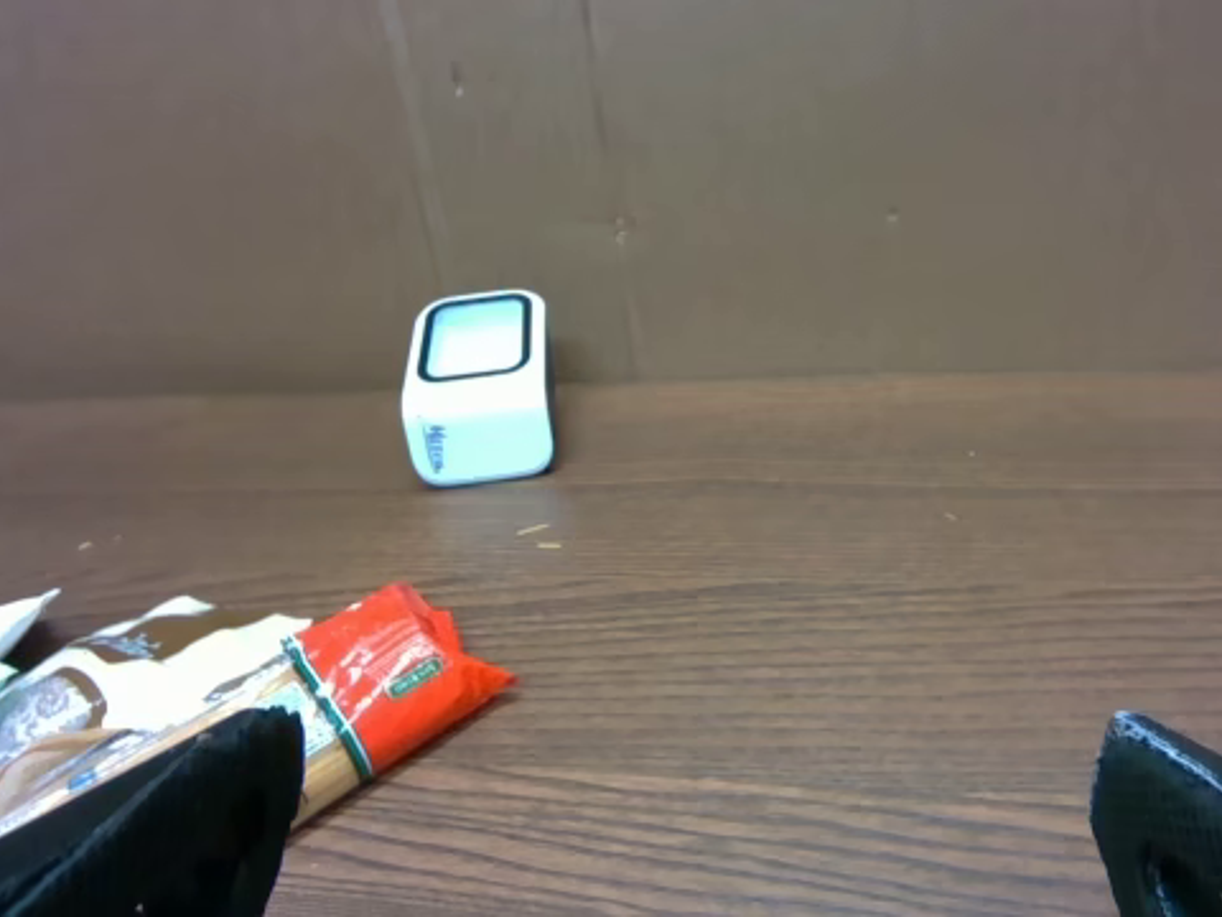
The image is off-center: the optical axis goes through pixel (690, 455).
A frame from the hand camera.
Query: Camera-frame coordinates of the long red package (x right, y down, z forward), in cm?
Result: (-11.7, 8.7, 32.5)
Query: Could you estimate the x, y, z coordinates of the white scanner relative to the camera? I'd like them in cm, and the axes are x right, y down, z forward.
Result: (-13.2, -4.3, 51.4)
